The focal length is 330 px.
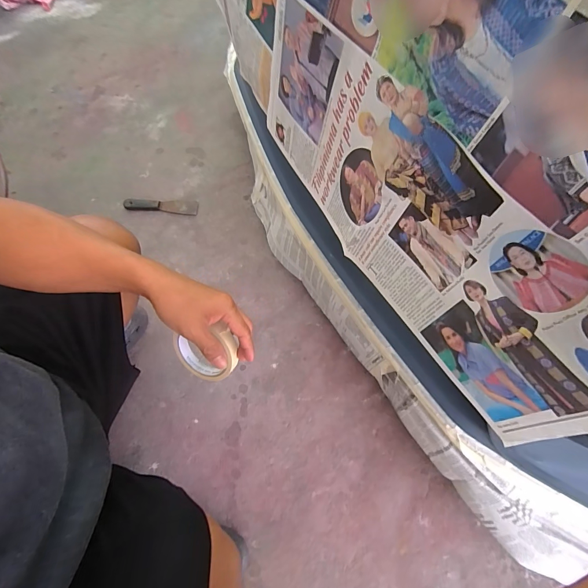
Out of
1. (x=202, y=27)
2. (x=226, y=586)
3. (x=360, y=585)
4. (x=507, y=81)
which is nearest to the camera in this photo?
(x=507, y=81)

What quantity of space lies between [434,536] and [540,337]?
54.2cm

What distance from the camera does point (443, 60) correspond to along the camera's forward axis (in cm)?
24.7

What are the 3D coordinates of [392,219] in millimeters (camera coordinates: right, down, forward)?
(104, -79, 347)

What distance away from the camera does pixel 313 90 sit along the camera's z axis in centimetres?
38.0

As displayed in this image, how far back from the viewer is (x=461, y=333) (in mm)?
328

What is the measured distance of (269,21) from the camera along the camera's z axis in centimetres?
43.2

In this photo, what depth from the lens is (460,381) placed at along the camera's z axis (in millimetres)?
353

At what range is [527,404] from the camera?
0.296 meters

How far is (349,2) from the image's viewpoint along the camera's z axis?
297mm

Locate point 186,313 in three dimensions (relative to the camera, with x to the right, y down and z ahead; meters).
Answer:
(-0.120, 0.022, 0.364)

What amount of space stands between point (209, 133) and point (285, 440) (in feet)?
2.999

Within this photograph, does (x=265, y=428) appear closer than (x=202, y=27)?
Yes

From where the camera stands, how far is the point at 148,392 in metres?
0.712

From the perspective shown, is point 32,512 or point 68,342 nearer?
point 32,512

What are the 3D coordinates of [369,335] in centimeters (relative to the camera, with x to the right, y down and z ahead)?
(13.5, 7.4, 58.4)

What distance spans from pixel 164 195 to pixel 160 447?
0.663 meters

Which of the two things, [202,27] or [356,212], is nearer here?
[356,212]

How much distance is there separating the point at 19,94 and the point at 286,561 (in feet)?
5.178

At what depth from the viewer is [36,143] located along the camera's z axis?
1033 mm

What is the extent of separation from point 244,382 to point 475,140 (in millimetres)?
617

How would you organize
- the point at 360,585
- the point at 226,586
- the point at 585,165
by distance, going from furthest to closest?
the point at 360,585
the point at 226,586
the point at 585,165

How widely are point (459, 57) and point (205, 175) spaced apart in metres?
0.835
